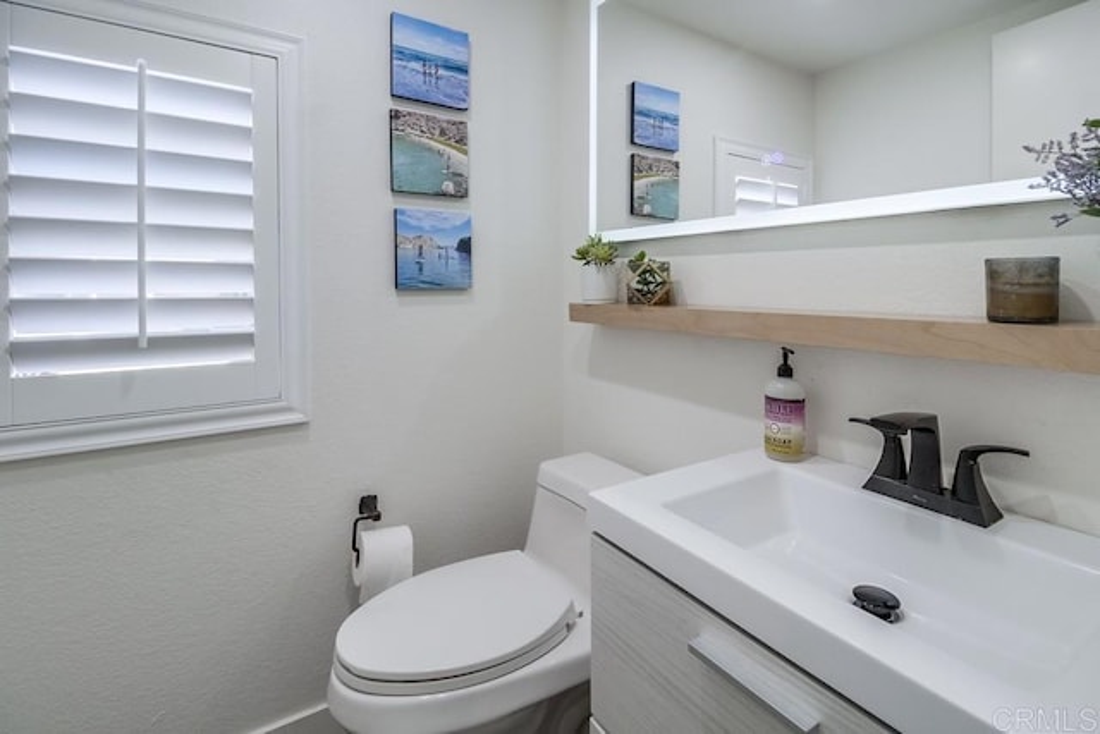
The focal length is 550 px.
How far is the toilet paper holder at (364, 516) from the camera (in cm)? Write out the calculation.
Edges: (374, 494), (354, 566)
Real size ≈ 20.2 cm
Apparent size = √((374 - 354)² + (566 - 494)²) = 75 px
Distance from the camera = focal length × real size / apparent size = 550 × 20.2 / 75 = 148.1 cm
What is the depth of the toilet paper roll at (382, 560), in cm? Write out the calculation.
Edges: (363, 530), (363, 604)
Real size ≈ 18.7 cm
Apparent size = 604 - 530 = 74 px
Distance from the camera = focal length × real size / apparent size = 550 × 18.7 / 74 = 139.0 cm
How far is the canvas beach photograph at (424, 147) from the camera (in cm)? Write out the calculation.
Edges: (429, 113), (429, 196)
Real size ≈ 22.8 cm
Apparent size = 196 - 113 = 83 px
Distance from the camera = focal length × real size / apparent size = 550 × 22.8 / 83 = 151.1 cm
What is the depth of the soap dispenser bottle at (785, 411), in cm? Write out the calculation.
Edges: (785, 346), (785, 461)
Real size ≈ 22.4 cm
Apparent size = 461 - 346 = 115 px
Distance from the camera = focal length × real size / apparent size = 550 × 22.4 / 115 = 107.1 cm
